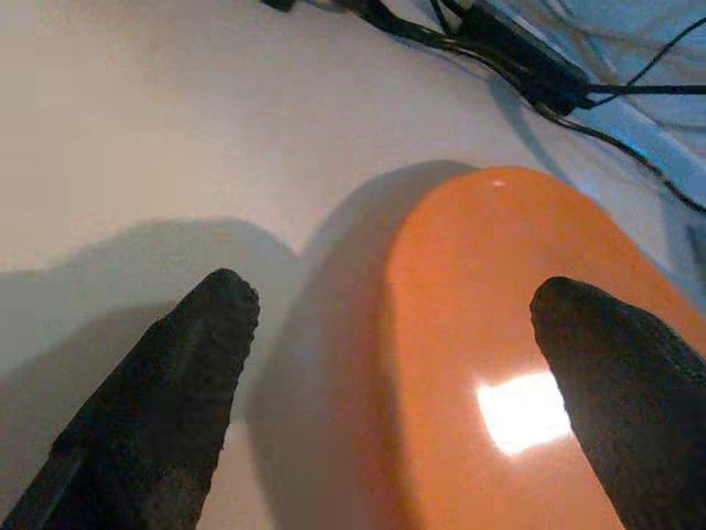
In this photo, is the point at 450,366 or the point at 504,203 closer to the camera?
the point at 450,366

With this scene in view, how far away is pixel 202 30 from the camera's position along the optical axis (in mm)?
205

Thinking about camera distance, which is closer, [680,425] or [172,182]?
[680,425]

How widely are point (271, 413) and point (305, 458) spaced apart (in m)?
0.01

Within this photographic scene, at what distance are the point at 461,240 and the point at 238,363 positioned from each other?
0.11 meters

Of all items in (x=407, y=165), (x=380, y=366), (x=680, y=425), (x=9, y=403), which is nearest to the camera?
(x=680, y=425)

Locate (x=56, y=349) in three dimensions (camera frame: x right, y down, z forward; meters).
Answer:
(-0.069, 0.018, 0.101)

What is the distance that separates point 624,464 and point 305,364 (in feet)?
0.27

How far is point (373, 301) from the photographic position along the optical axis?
15.6 cm

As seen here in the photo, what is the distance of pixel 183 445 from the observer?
0.07 metres

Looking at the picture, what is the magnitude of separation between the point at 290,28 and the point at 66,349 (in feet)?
0.71

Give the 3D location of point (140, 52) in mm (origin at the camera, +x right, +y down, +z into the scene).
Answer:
(-86, -87, 174)

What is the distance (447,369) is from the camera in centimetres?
14.2

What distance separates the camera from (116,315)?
11.1cm

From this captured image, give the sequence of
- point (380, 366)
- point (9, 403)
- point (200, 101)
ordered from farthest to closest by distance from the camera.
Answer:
point (200, 101), point (380, 366), point (9, 403)

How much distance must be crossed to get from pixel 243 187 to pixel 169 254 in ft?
0.14

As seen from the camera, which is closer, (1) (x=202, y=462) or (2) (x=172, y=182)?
(1) (x=202, y=462)

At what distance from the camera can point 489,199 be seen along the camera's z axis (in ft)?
0.65

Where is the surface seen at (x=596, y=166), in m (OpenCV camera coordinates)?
(0.204, -0.090, 0.374)

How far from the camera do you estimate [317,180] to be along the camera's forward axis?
0.592 ft

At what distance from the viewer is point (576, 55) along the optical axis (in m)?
0.42

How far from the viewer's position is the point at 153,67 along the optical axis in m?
0.17
